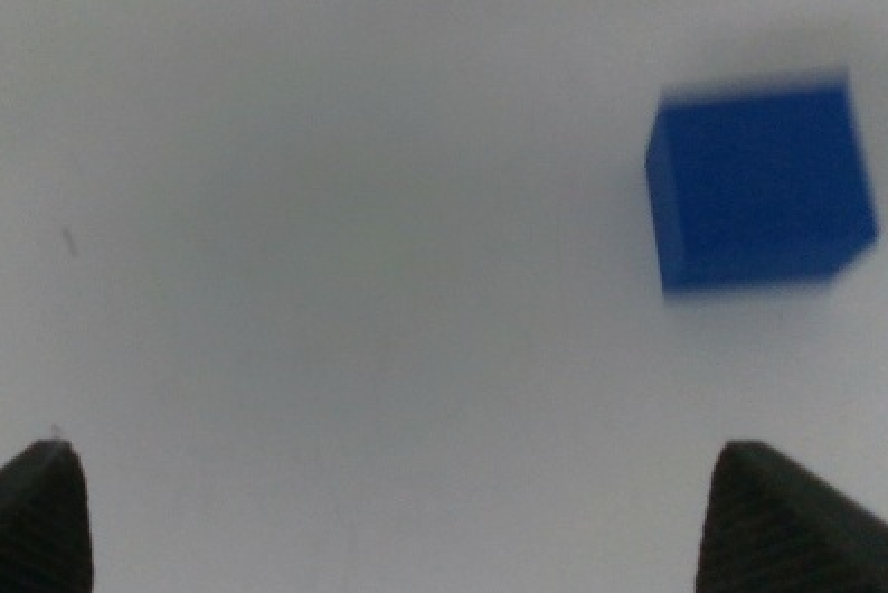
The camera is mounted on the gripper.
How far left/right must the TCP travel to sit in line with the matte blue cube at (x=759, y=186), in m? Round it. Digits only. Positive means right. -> 0.11
